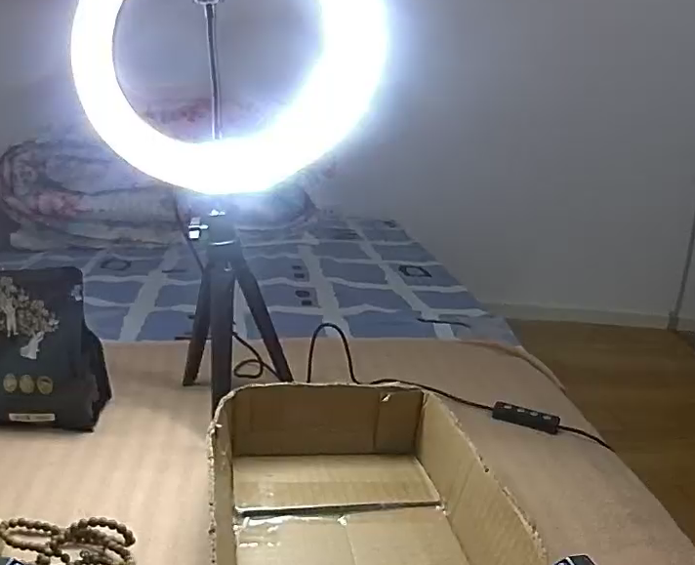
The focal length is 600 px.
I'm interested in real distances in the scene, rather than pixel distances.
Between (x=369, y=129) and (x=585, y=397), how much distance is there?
3.108ft

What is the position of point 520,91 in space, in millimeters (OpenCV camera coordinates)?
(533, -600, 1738)

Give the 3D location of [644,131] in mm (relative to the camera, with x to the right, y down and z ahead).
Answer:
(999, -542, 1815)

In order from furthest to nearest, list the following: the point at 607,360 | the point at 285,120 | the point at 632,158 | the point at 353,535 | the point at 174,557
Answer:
the point at 632,158, the point at 607,360, the point at 285,120, the point at 353,535, the point at 174,557

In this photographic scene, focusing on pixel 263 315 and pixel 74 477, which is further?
pixel 263 315

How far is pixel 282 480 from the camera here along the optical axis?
16.96 inches

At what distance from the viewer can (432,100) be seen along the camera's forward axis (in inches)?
67.70

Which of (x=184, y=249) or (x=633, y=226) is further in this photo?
(x=633, y=226)

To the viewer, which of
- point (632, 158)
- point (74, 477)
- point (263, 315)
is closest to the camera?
point (74, 477)

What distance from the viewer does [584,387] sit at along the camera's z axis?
1.469 meters

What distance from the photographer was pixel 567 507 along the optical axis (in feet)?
1.413

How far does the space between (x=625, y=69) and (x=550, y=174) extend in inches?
18.27

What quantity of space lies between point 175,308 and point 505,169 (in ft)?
4.142

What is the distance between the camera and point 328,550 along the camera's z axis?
14.10 inches

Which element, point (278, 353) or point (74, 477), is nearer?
point (74, 477)

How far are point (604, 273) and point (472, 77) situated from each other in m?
0.793

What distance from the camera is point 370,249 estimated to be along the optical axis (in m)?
1.335

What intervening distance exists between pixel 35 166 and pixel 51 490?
961 millimetres

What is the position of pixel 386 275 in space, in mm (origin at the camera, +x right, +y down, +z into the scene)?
(72, -14, 1134)

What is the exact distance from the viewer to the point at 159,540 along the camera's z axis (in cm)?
35.9

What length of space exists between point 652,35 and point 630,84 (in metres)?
0.210

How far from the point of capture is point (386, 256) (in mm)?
1297

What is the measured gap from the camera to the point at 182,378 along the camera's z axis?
0.612 meters
